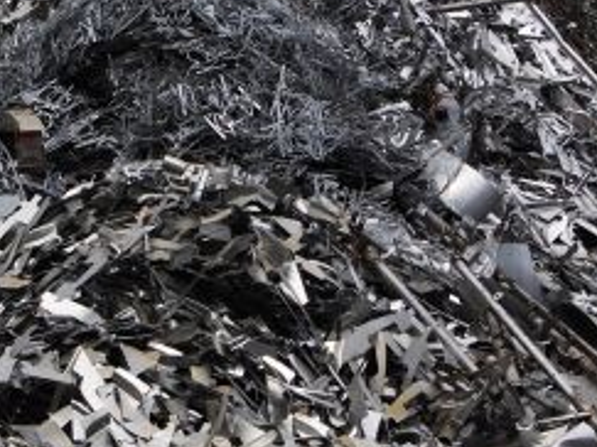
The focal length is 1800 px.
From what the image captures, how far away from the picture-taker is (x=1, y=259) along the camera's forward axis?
318 inches

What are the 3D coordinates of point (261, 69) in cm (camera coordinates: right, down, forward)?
(-19, -79, 932)

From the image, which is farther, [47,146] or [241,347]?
[47,146]

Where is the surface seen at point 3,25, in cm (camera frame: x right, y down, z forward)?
(-185, -124, 1123)

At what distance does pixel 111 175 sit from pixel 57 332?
141 centimetres

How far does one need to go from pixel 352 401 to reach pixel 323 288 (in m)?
0.76

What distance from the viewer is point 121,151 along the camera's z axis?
30.1 ft

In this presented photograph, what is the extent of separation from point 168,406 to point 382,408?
94 cm

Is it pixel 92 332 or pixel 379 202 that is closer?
pixel 92 332

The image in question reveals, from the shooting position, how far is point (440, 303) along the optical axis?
8.54 meters

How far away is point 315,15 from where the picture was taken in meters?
10.6

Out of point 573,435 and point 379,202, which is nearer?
point 573,435

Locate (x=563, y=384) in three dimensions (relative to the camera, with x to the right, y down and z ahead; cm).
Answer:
(117, 71, 808)

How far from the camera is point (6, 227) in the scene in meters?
8.31

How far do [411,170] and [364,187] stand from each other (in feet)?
0.91

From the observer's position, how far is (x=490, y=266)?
906cm

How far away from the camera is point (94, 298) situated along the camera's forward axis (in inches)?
299

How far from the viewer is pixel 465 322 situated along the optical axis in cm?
844

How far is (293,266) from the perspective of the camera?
7899 millimetres

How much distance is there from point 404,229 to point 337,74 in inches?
41.5

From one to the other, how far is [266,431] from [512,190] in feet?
12.1
